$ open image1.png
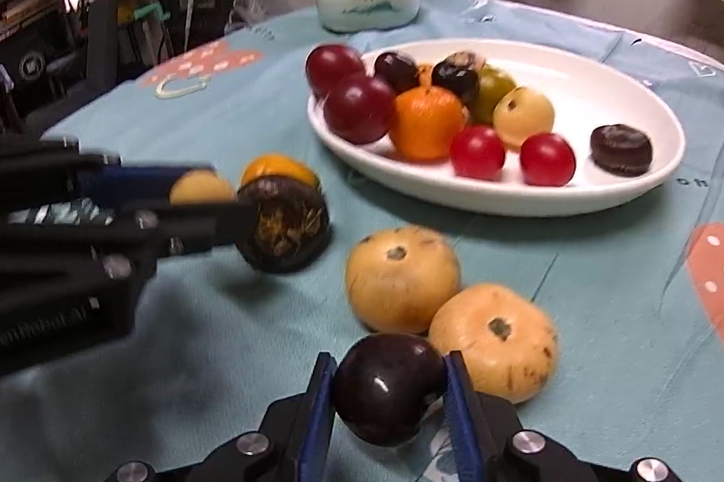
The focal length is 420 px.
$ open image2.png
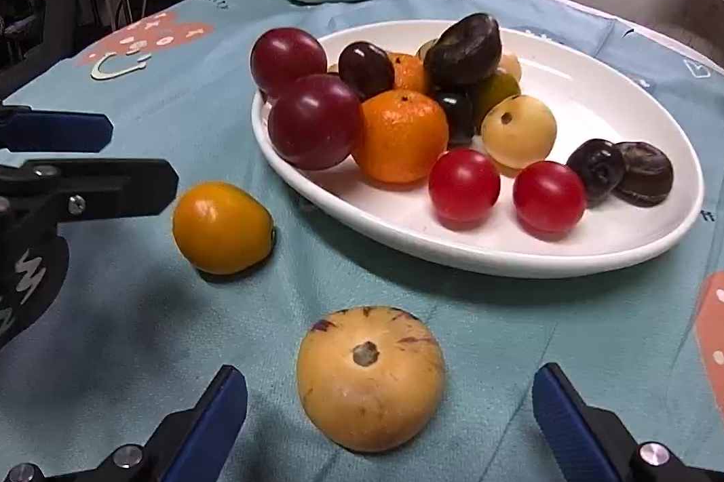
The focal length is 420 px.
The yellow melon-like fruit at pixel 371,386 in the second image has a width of 4.4 cm.
